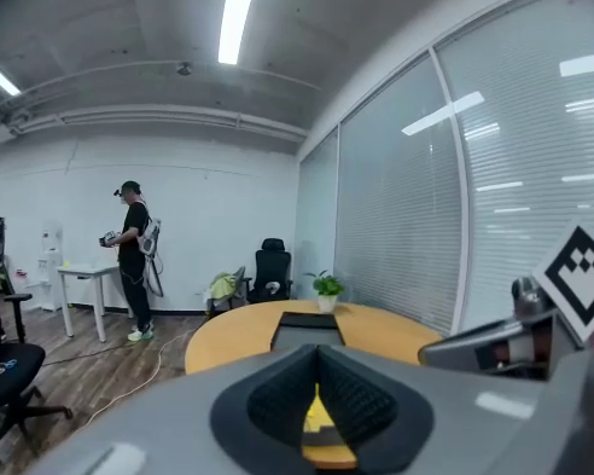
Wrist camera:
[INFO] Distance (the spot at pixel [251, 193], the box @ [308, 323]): 2.44m
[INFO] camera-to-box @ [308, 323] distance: 0.57m
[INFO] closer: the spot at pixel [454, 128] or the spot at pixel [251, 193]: the spot at pixel [454, 128]
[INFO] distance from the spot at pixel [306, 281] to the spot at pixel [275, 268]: 0.59m
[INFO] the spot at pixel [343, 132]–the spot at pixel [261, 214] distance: 1.63m
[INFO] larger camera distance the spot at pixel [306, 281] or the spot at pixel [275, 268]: the spot at pixel [275, 268]
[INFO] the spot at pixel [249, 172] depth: 2.70m
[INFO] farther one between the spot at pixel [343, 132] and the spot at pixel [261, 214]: the spot at pixel [261, 214]
